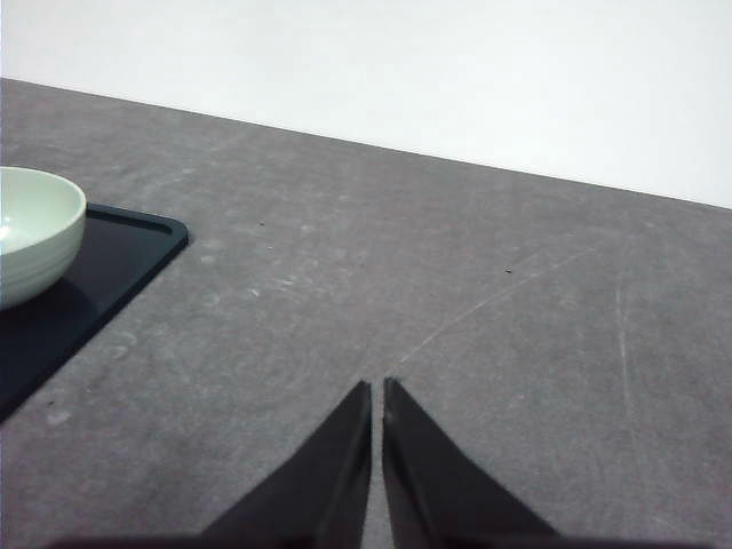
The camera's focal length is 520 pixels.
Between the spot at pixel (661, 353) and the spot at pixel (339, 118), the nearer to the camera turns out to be the spot at pixel (661, 353).
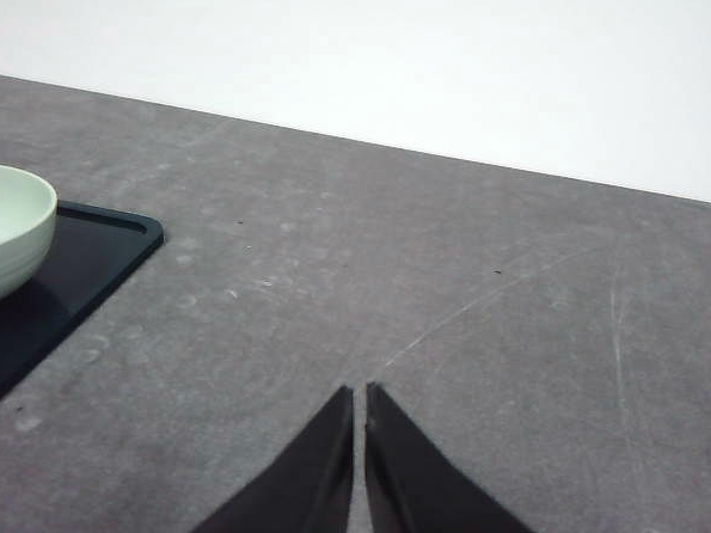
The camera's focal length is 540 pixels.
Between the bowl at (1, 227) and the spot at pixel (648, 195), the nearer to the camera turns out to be the bowl at (1, 227).
